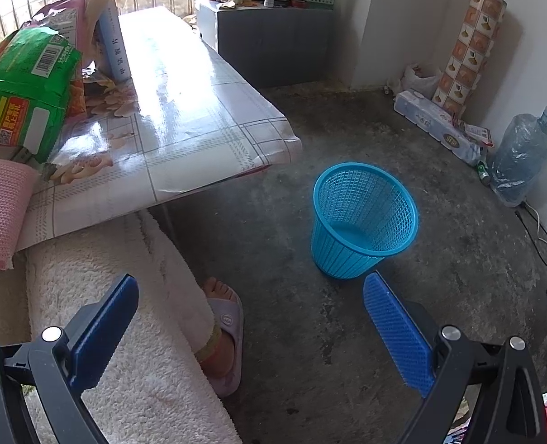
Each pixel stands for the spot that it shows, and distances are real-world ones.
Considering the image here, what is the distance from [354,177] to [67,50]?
642 millimetres

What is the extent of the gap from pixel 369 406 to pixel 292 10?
1.38 m

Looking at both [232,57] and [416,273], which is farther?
[232,57]

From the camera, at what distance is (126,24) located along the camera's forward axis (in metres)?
0.64

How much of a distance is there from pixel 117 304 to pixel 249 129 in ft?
0.73

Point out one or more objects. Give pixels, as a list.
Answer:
- water jug [523,153]
- patterned roll [471,49]

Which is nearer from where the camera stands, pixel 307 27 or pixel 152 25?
pixel 152 25

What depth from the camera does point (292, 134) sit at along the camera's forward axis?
0.28m

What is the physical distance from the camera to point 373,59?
3.867 feet

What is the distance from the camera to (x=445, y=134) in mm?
1096

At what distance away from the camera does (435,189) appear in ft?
3.13

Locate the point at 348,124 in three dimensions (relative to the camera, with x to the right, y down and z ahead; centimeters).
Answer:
(32.9, -41.1, 111.4)

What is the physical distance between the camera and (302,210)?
0.83 metres

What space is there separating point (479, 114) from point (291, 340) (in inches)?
58.11

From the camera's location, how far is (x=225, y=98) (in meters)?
0.30

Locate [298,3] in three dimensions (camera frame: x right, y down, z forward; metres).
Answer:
(0.134, -0.940, 0.934)

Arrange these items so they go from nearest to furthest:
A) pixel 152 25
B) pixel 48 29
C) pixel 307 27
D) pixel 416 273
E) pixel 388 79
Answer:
pixel 48 29
pixel 152 25
pixel 416 273
pixel 307 27
pixel 388 79

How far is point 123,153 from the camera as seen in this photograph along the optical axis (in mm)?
238
